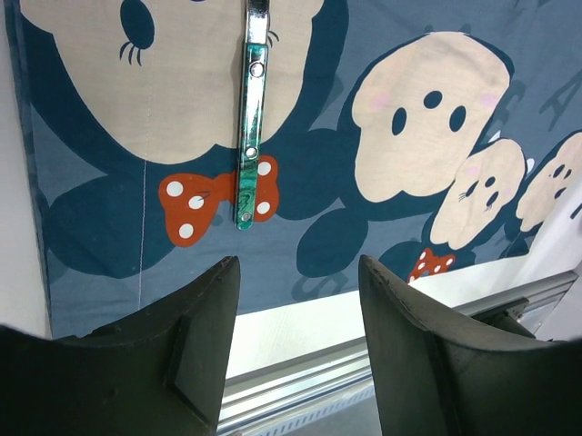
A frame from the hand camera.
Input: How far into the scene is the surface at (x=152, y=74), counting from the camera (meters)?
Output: 0.165 m
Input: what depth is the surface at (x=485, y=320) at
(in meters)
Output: 0.597 m
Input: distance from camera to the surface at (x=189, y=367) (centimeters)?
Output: 8.4 cm
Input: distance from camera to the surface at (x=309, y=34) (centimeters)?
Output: 19.1 cm
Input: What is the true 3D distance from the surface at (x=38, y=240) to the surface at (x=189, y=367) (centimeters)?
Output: 14.9 cm
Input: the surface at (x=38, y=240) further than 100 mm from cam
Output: Yes
